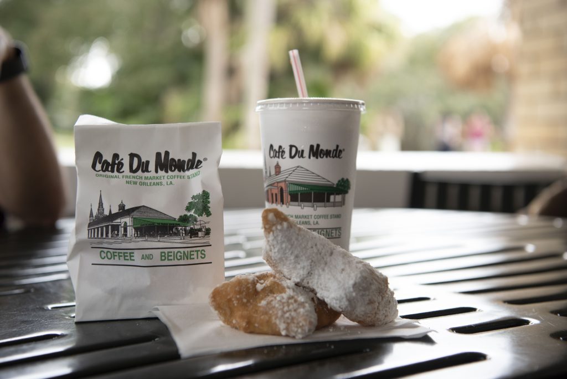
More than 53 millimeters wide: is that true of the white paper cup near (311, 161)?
yes

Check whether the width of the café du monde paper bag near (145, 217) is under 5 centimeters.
no

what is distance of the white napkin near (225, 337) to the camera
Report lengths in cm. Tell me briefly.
The white napkin near (225, 337) is at a depth of 60.6 centimeters.

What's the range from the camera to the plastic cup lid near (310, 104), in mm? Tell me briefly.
In this image, the depth of the plastic cup lid near (310, 104) is roughly 763 millimeters.

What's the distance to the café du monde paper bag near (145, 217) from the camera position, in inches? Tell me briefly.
Measured from the camera, the café du monde paper bag near (145, 217) is 26.3 inches away.

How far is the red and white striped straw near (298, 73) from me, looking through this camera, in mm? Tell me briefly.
The red and white striped straw near (298, 73) appears at a camera distance of 814 millimeters.

